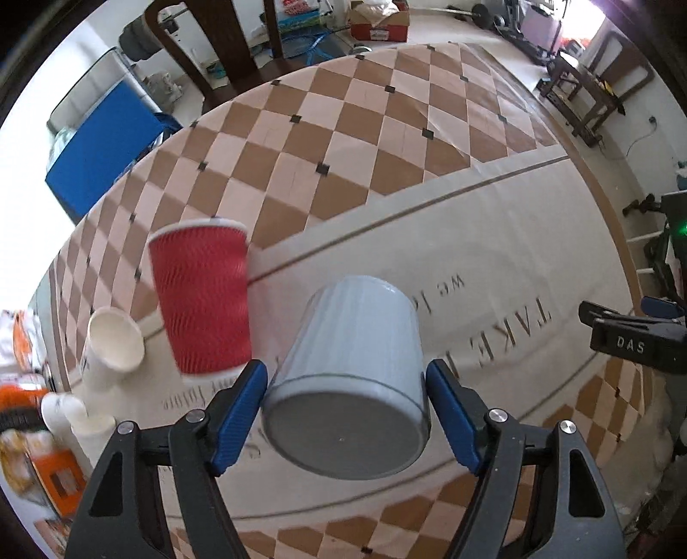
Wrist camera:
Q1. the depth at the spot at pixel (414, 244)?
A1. Around 22.1 centimetres.

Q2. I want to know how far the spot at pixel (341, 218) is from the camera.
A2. About 22.8 centimetres from the camera.

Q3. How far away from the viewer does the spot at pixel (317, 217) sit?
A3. About 23.0 centimetres.

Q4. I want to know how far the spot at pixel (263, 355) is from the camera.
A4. Depth: 21.7 centimetres.

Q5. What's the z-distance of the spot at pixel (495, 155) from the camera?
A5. 22.9 centimetres or so.

